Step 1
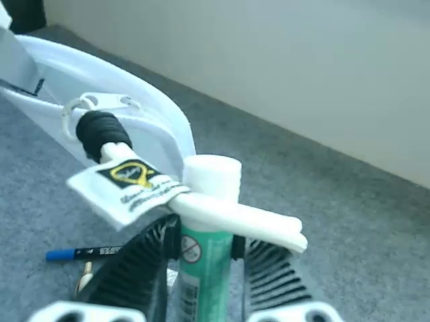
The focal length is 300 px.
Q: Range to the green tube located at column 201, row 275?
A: 112 mm
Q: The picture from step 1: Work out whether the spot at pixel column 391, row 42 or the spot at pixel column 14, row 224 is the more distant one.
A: the spot at pixel column 391, row 42
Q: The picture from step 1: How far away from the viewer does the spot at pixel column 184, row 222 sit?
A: 109 mm
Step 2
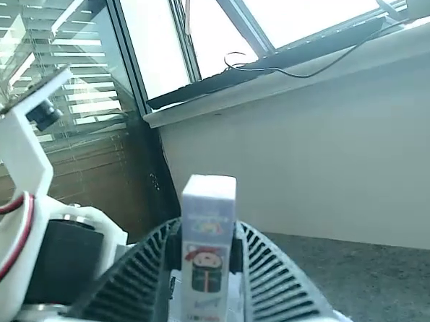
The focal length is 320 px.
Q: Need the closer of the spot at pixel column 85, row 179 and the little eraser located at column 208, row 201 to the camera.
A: the little eraser located at column 208, row 201
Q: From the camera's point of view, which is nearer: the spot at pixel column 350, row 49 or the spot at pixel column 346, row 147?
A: the spot at pixel column 350, row 49
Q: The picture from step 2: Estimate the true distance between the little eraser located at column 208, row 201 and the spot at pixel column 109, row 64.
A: 672 mm
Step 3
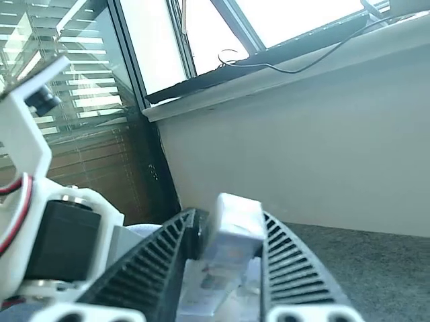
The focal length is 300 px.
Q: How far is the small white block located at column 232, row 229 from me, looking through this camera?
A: 102 mm
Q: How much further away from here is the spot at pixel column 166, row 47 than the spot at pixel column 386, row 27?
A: 415 mm
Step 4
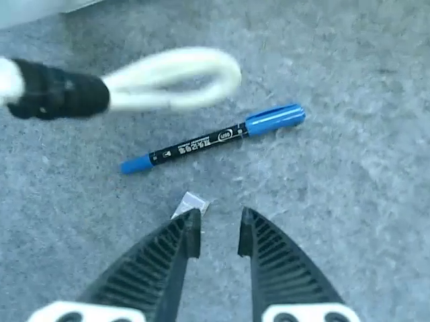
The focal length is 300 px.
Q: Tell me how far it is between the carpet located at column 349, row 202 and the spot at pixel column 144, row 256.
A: 153 mm
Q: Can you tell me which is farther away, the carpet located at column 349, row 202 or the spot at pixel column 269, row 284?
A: the carpet located at column 349, row 202
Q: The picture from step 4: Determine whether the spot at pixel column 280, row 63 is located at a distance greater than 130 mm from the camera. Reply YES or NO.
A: YES
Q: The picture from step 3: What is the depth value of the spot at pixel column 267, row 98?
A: 482 mm
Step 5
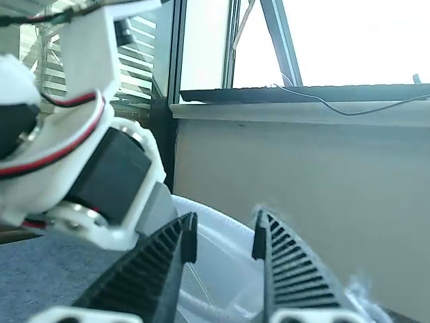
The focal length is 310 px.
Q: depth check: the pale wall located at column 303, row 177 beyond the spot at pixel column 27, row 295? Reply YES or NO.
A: YES
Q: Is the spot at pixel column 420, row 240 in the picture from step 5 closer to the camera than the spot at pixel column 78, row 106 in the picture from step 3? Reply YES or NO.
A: YES
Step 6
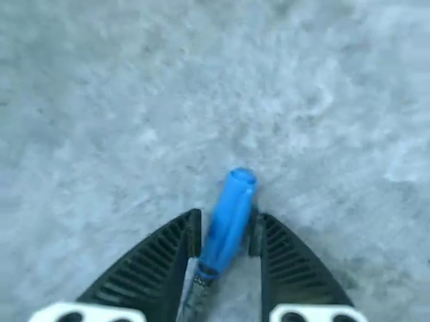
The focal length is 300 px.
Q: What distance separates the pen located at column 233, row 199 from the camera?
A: 113 mm
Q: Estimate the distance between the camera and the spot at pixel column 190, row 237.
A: 111 mm
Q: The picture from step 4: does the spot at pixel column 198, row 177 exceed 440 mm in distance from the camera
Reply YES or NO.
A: NO
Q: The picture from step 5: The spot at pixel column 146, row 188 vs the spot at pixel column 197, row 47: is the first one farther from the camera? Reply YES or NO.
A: NO
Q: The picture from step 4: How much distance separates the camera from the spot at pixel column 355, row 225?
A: 200 mm
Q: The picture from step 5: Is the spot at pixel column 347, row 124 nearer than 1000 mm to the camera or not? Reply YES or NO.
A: YES
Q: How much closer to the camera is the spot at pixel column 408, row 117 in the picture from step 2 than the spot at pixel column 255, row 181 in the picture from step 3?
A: 201 mm
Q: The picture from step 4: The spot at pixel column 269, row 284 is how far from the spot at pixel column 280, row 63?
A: 178 mm
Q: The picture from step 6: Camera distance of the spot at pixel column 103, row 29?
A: 109 mm
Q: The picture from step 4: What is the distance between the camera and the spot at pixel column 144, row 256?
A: 96 mm
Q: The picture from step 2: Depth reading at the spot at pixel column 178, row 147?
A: 687 mm
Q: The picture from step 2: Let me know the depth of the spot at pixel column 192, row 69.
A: 799 mm
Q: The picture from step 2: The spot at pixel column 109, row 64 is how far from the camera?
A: 703 mm
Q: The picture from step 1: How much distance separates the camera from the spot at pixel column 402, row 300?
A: 319 mm
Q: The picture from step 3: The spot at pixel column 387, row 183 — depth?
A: 414 mm
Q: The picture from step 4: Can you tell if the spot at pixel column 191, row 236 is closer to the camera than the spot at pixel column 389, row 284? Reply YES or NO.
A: YES
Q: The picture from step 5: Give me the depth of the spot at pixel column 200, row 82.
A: 735 mm
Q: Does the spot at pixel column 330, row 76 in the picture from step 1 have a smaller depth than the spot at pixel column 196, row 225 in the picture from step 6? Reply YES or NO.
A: NO
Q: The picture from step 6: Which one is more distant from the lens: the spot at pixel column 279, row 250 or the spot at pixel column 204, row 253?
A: the spot at pixel column 204, row 253
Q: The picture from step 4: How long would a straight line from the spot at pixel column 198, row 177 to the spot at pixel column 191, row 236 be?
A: 114 mm
